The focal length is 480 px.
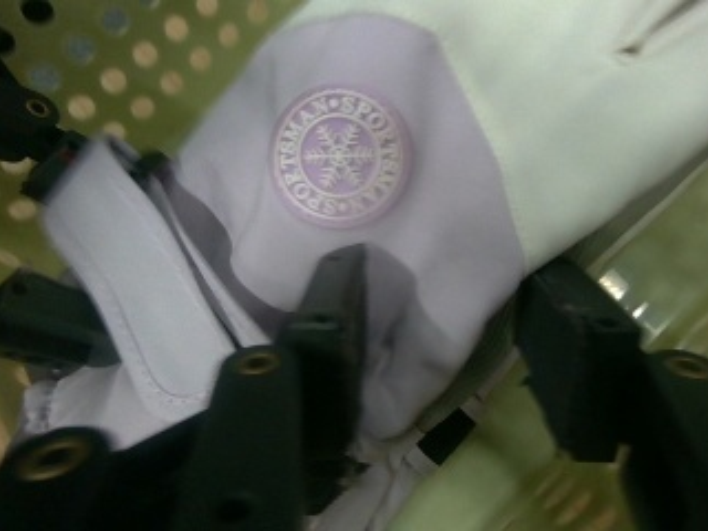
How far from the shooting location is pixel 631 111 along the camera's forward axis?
0.080 metres

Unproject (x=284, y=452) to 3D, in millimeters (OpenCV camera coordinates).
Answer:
(-8, 21, 55)

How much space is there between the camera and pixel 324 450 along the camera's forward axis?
0.247 ft

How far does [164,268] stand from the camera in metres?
0.092

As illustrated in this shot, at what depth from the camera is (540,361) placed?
82 mm

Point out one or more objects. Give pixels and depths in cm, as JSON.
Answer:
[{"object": "round snowflake badge", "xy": [339, 158], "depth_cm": 9.2}]

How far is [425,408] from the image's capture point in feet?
0.305

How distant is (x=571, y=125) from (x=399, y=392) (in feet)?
0.191

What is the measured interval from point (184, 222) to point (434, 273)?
50 mm

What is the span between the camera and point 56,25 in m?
0.164

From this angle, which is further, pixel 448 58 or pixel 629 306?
pixel 629 306

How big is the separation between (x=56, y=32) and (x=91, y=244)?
10.9cm

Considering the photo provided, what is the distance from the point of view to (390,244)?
93 mm

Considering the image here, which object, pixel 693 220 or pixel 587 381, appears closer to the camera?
pixel 587 381

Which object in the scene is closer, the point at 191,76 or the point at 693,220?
the point at 693,220

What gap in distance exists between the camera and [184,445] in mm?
66

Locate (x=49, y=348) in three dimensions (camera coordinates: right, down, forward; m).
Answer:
(-0.058, 0.016, 0.097)

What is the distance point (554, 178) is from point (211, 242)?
2.60 inches
